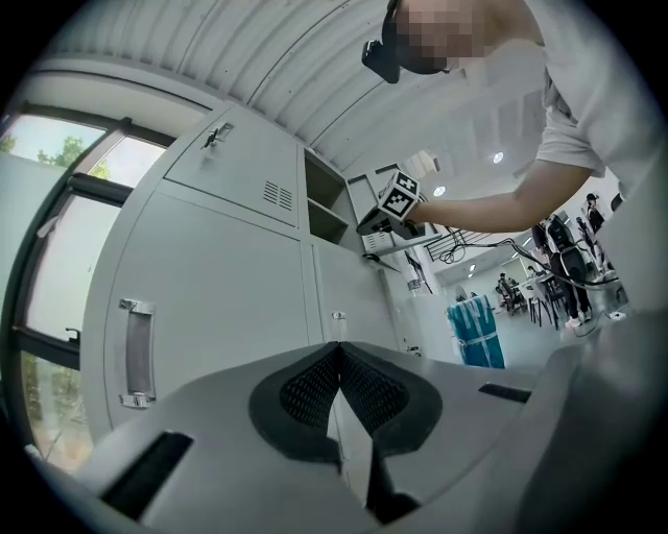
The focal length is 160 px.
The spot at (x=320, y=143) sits 1384 mm from the camera.
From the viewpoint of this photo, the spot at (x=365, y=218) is 410 mm away.
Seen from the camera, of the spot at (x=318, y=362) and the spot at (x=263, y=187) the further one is the spot at (x=263, y=187).
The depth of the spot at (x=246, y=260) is 212 mm.
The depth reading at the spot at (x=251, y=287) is 201 mm.
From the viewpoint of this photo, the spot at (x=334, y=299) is 311 mm away.
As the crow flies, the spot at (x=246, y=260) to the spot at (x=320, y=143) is 1727 mm.
